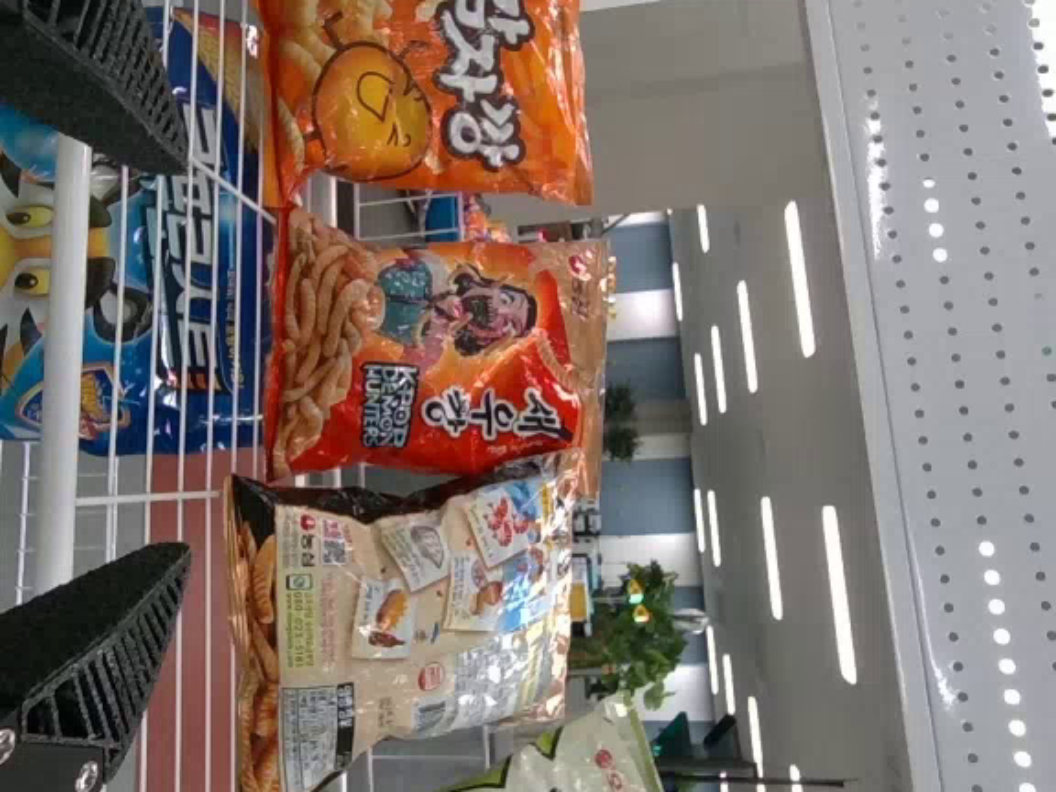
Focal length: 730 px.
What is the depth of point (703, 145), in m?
1.91
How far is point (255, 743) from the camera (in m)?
0.35
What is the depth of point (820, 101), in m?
0.46
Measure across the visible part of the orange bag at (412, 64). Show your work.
Real span: about 21.0 cm
Endpoints: (264, 66), (581, 62)
Span in the image = sqrt((581 - 264)^2 + (66 - 62)^2) = 317 px
